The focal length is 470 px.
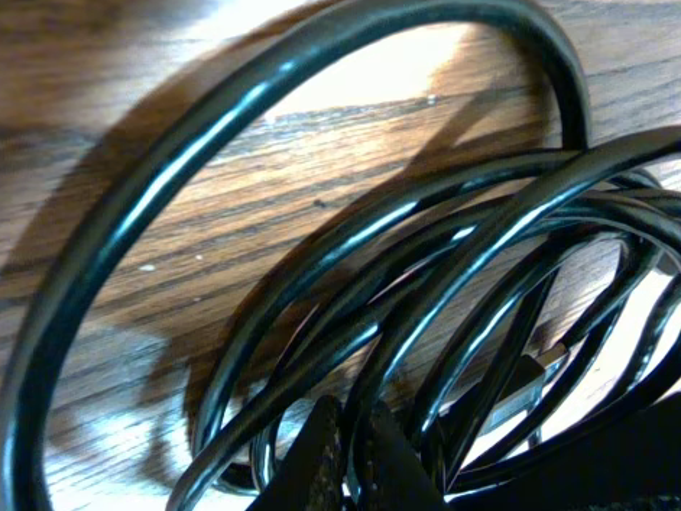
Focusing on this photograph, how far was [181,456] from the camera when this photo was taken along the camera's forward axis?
8.7 centimetres

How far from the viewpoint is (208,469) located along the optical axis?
0.080 m

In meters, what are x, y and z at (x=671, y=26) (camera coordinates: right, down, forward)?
(0.060, -0.041, 0.081)

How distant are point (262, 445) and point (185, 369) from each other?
0.076 ft

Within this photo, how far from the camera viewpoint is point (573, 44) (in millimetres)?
72

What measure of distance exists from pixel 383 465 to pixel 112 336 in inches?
1.62

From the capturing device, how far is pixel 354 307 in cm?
7.9

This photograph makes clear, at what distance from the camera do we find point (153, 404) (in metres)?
0.075

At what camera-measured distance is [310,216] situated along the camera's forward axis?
0.068 m

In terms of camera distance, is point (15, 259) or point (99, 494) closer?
point (15, 259)

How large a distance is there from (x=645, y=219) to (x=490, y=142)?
0.119 ft

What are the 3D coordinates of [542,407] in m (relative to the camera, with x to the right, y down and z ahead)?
(0.059, 0.044, 0.133)

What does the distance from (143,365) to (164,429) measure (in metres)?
0.017

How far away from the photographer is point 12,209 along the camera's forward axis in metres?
0.048

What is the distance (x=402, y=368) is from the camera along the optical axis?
0.340 ft

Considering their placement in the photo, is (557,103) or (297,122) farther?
(557,103)

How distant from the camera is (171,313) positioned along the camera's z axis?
0.217ft

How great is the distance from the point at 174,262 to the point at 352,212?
0.026 m

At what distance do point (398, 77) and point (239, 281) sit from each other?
0.117 ft

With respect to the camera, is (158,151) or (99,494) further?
(99,494)

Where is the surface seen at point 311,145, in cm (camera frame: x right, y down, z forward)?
(-0.4, -1.4, 6.1)
